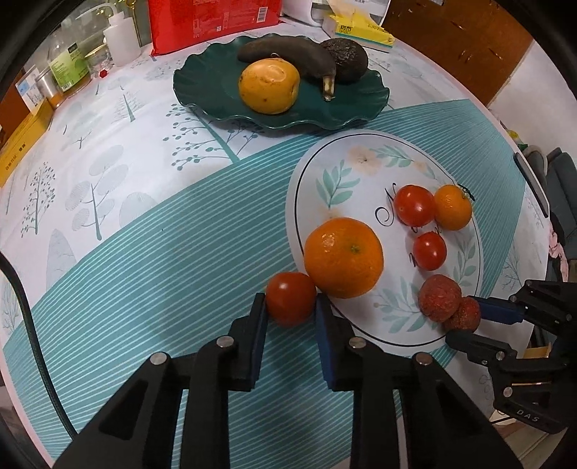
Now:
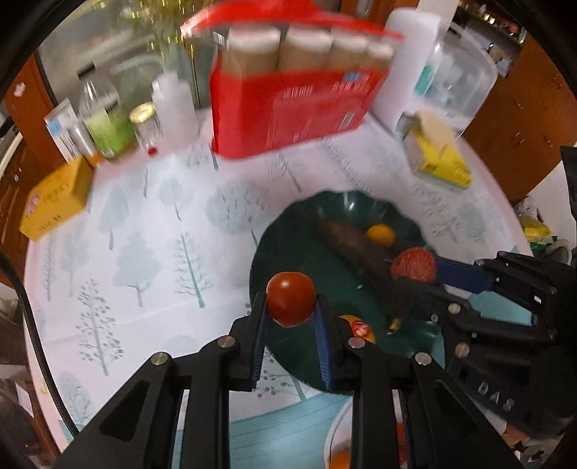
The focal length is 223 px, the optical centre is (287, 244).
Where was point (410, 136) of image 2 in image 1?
[325, 19]
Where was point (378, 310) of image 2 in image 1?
[308, 87]
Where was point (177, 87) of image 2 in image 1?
[123, 20]
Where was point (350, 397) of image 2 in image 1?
[302, 156]
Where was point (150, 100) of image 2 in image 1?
[101, 42]
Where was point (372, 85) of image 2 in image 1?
out of view
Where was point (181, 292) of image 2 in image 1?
[117, 121]
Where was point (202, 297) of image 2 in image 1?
[134, 115]
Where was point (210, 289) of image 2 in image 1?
[141, 109]
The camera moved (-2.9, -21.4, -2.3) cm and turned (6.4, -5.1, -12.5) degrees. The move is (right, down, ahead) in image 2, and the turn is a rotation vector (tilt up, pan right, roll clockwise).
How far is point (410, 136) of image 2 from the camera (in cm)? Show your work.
In image 1: (325, 19)
Lens distortion: too large to triangulate
Depth: about 34.8 cm
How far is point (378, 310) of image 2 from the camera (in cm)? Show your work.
In image 1: (308, 87)
Lens distortion: too large to triangulate
Depth: about 23.4 cm
